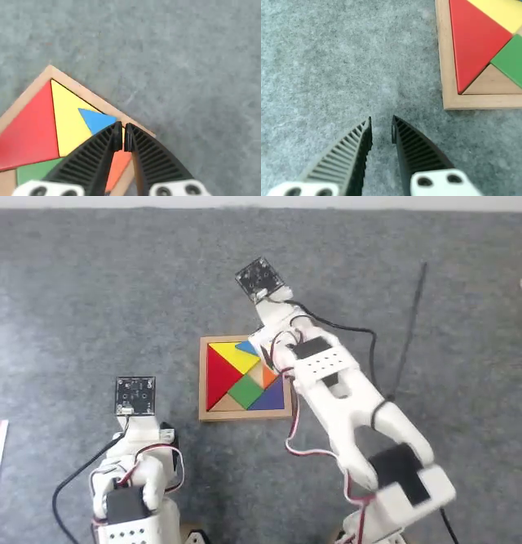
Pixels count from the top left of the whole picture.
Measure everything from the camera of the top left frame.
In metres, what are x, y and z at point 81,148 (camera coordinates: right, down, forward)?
(-0.025, 0.027, 0.097)

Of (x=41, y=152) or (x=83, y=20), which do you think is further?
(x=83, y=20)

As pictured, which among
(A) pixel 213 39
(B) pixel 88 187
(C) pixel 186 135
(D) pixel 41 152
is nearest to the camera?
(B) pixel 88 187

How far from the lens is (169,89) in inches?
7.67

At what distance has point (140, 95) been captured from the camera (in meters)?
0.189

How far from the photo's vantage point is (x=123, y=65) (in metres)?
0.194

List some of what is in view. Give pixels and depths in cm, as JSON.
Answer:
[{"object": "blue triangle", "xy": [95, 120], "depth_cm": 16.9}]

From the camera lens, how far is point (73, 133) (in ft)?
0.539

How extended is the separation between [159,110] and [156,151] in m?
0.094

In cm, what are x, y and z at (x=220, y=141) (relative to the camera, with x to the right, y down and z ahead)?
(9.4, 4.6, 18.9)

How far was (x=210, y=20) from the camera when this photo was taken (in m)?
0.222

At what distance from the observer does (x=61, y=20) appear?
0.644ft

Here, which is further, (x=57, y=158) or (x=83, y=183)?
(x=57, y=158)

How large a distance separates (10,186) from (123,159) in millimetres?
94

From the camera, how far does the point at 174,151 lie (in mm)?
180

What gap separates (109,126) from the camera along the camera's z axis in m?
0.118

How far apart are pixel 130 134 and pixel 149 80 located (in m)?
0.092

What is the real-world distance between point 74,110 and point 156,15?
0.140 metres
